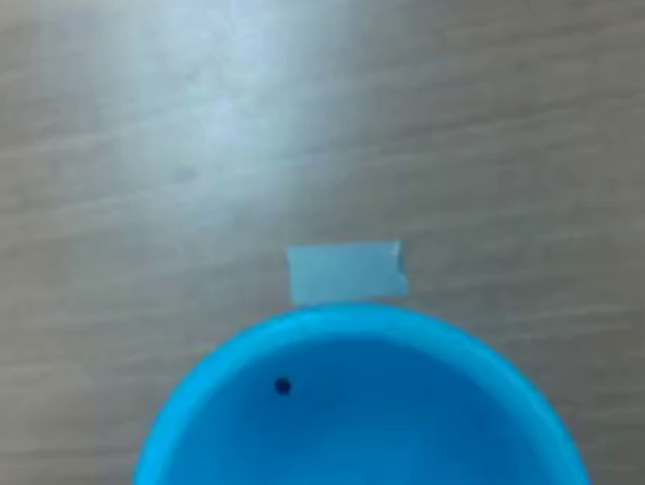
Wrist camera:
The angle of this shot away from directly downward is 5°.
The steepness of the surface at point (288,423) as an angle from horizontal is 20°.
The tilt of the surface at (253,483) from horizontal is 56°.
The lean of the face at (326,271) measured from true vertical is 90°.
